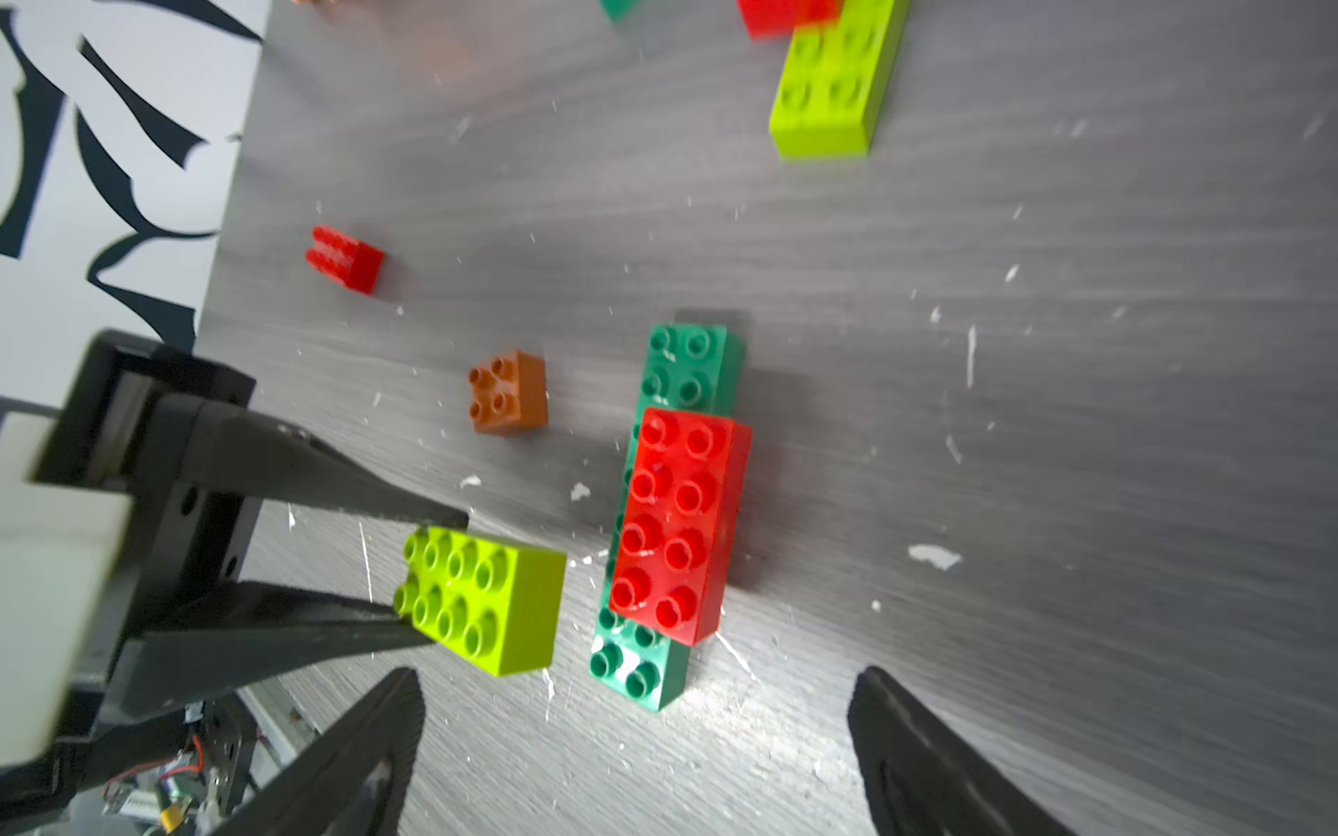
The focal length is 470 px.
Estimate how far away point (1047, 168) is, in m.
0.136
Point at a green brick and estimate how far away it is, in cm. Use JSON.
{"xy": [843, 56], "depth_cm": 15.3}
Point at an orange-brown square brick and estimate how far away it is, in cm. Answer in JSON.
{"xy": [509, 407], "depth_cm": 21.7}
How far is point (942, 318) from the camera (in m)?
0.146
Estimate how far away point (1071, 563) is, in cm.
12.2
